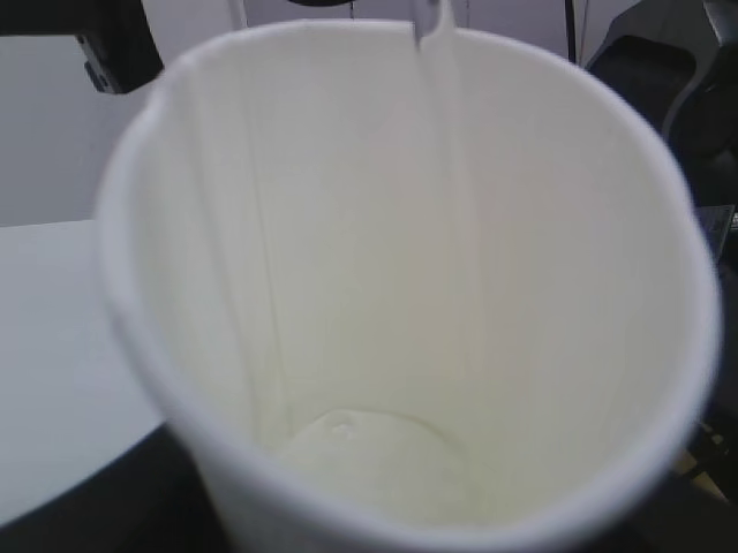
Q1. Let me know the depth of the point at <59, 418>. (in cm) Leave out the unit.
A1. 41.1

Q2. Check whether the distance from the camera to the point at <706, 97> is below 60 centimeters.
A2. Yep.

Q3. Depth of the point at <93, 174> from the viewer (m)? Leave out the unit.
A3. 0.656

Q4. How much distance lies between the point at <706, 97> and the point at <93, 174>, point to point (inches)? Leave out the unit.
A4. 23.8

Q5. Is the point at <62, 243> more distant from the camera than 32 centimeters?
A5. Yep.

